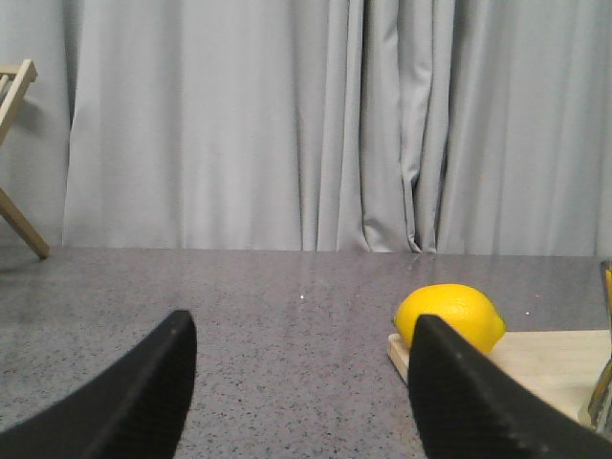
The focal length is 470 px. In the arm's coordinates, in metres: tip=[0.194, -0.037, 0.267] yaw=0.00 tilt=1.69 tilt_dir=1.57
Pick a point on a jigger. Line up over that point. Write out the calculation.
Jigger: pixel (596, 413)
Spot straight below the gripper: below the picture
Error right in the picture ≈ 0.213 m
Error up in the picture ≈ 0.185 m
Picture right, in the arm's axes = (cos(yaw), sin(yaw)) = (cos(0.00), sin(0.00)) = (1.000, 0.000)
Picture up, in the arm's axes = (-sin(yaw), cos(yaw)) = (0.000, 1.000)
Move = error right × picture right + error up × picture up = 0.213 × (1.000, 0.000) + 0.185 × (0.000, 1.000) = (0.213, 0.185) m
Target = tip + move = (0.194, -0.037) + (0.213, 0.185) = (0.407, 0.148) m
Length of the move = √(0.213² + 0.185²) = 0.282 m
Lined up before the move (within 0.02 m)? 0.282 ≥ 0.02, so no
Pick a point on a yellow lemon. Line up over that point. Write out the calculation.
Yellow lemon: pixel (462, 305)
Spot straight below the gripper: below the picture
Error right in the picture ≈ 0.137 m
Error up in the picture ≈ 0.255 m
Picture right, in the arm's axes = (cos(yaw), sin(yaw)) = (cos(0.00), sin(0.00)) = (1.000, 0.000)
Picture up, in the arm's axes = (-sin(yaw), cos(yaw)) = (0.000, 1.000)
Move = error right × picture right + error up × picture up = 0.137 × (1.000, 0.000) + 0.255 × (0.000, 1.000) = (0.137, 0.255) m
Target = tip + move = (0.194, -0.037) + (0.137, 0.255) = (0.331, 0.218) m
Length of the move = √(0.137² + 0.255²) = 0.289 m
Lined up before the move (within 0.02 m)? 0.289 ≥ 0.02, so no
